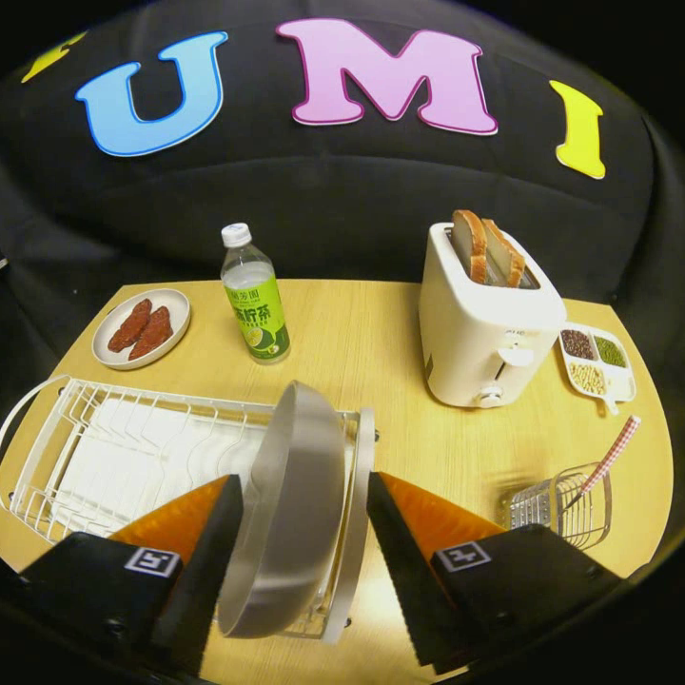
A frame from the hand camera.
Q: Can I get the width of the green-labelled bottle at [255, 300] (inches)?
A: 2 in
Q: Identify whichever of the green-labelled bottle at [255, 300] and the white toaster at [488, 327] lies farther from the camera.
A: the green-labelled bottle
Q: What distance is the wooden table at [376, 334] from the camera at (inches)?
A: 18 in
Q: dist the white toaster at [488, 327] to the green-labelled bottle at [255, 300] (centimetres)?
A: 24 cm
